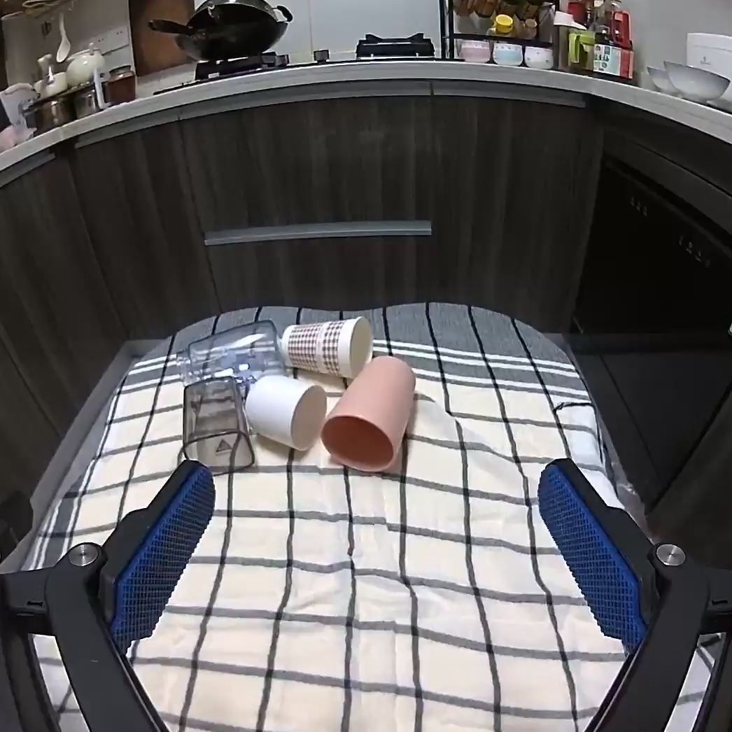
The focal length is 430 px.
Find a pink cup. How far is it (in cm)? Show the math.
Pixel: (352, 446)
Opposite edges: (352, 468), (386, 356)
Apparent size = √((386 − 352)² + (468 − 356)²) = 117 px
Actual size ≈ 11.8 cm
Distance from the camera = focal length × actual size ÷ apparent size = 430 × 11.8 ÷ 117 = 43.4 cm
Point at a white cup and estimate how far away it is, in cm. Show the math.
Pixel: (285, 409)
Opposite edges: (274, 439), (296, 378)
Apparent size = √((296 − 274)² + (439 − 378)²) = 65 px
Actual size ≈ 6.4 cm
Distance from the camera = focal length × actual size ÷ apparent size = 430 × 6.4 ÷ 65 = 42.3 cm
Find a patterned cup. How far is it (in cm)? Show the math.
Pixel: (336, 348)
Opposite edges: (324, 322), (330, 374)
Apparent size = √((330 − 324)² + (374 − 322)²) = 52 px
Actual size ≈ 6.0 cm
Distance from the camera = focal length × actual size ÷ apparent size = 430 × 6.0 ÷ 52 = 49.6 cm
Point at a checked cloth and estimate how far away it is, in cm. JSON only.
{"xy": [348, 621], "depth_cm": 28.3}
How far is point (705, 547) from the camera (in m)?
0.476
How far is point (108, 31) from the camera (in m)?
1.067
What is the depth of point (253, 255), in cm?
108.4
